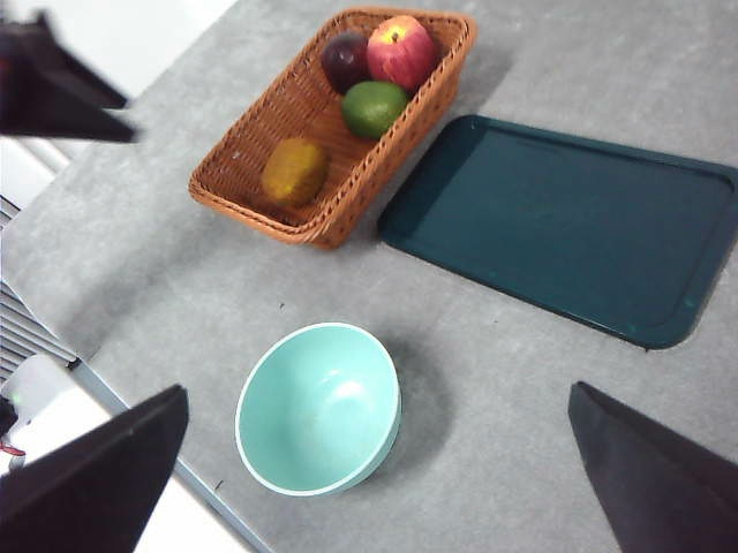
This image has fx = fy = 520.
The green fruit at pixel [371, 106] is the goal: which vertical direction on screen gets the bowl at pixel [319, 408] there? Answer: Up.
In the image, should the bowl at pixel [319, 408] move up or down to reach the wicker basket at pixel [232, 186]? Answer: Up.
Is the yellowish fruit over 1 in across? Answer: Yes.
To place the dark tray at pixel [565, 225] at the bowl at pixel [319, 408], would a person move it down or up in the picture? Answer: Down.
